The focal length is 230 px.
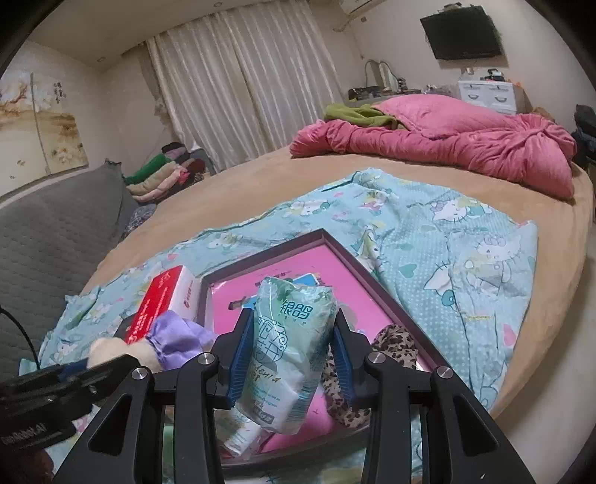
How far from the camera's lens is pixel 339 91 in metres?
2.571

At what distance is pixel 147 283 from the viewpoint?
1.655 feet

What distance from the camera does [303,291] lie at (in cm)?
11.0

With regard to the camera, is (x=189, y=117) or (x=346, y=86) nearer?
(x=189, y=117)

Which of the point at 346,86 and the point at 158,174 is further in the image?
the point at 346,86

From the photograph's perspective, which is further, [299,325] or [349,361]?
[299,325]

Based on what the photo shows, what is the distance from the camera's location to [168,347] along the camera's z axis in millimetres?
126

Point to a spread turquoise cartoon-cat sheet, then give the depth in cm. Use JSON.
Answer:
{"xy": [466, 261], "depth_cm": 24.4}

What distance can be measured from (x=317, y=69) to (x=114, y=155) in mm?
2745

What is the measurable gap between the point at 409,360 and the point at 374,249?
0.593 feet

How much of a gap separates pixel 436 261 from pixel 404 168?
0.449 metres

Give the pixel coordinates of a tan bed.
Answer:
[230, 194]

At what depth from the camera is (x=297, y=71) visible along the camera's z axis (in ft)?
7.529

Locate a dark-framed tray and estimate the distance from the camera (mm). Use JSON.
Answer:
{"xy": [354, 263], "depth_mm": 299}

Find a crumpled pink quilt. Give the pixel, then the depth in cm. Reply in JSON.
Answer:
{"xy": [466, 145], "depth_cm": 44.0}

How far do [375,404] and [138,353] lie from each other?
0.453ft

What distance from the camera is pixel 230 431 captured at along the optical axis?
14.9 centimetres

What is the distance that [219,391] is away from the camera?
6.5cm

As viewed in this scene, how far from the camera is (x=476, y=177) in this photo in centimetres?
42.1

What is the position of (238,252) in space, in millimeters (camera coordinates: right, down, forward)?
(-119, -4, 489)

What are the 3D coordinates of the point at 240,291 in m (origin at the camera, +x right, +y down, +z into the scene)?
(-0.085, 0.057, 0.353)
